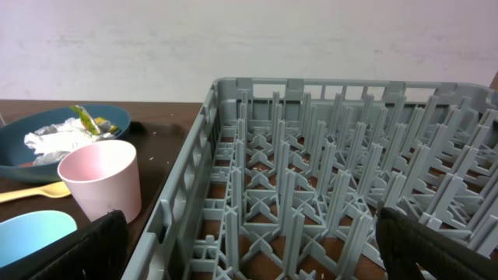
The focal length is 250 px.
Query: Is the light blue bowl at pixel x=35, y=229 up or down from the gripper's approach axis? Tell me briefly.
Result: Go down.
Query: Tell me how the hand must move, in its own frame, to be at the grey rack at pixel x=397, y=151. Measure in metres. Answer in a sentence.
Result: Go 0.208 m to the right, 0.089 m down and 0.240 m forward.
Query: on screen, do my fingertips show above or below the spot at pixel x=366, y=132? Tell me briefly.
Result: In the picture, the fingertips are below the spot at pixel x=366, y=132.
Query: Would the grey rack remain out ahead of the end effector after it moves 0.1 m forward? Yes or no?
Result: Yes
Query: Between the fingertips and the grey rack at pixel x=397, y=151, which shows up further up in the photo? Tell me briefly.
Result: In the photo, the grey rack at pixel x=397, y=151 appears further up.
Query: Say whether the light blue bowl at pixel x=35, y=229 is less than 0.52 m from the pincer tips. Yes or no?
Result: Yes
